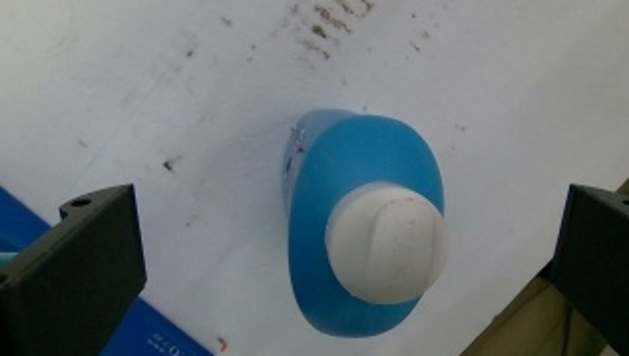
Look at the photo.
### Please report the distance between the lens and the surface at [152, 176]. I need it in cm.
29.3

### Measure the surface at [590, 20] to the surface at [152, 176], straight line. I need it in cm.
32.0

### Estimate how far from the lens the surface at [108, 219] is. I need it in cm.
8.4

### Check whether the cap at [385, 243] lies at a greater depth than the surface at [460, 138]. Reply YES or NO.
NO

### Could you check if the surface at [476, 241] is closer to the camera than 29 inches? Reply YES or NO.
YES

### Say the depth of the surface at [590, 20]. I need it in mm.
302

